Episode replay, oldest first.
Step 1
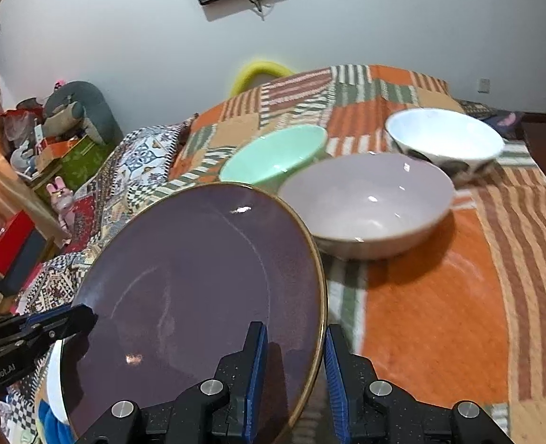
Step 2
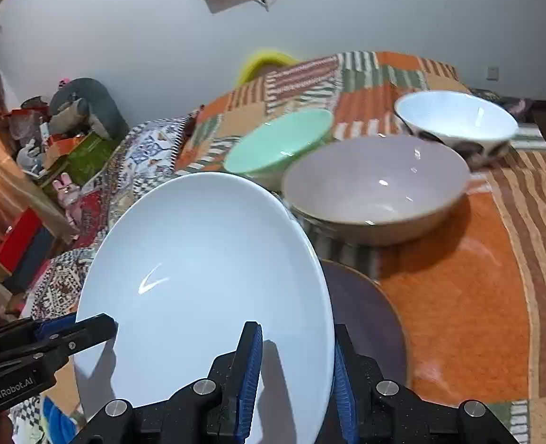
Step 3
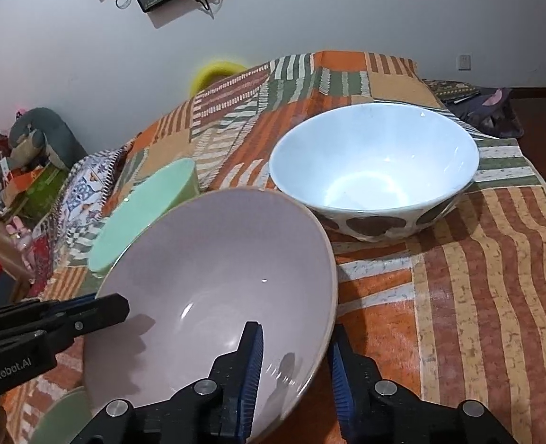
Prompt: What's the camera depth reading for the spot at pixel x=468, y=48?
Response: 1110 mm from the camera.

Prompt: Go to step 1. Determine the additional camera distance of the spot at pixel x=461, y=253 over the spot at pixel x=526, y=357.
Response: 75 mm behind.

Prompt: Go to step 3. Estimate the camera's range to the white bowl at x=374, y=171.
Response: Close to 240 mm.

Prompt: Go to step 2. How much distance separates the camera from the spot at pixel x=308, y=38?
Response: The depth is 1251 mm.

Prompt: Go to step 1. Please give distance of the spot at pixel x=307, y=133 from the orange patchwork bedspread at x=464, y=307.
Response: About 290 mm, straight-line.

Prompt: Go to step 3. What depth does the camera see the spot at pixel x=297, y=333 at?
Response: 135 mm, roughly.

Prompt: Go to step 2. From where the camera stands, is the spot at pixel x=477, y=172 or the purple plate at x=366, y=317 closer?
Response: The purple plate at x=366, y=317 is in front.

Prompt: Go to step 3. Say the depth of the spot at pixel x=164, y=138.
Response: The camera is 661 mm from the spot at pixel x=164, y=138.

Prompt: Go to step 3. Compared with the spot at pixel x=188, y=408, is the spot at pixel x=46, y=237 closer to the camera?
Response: no

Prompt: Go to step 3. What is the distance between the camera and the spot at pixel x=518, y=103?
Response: It's 1201 mm away.

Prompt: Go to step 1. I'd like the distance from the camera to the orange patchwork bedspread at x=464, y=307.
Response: Close to 174 mm.

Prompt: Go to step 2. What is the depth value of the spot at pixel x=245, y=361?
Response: 88 mm.

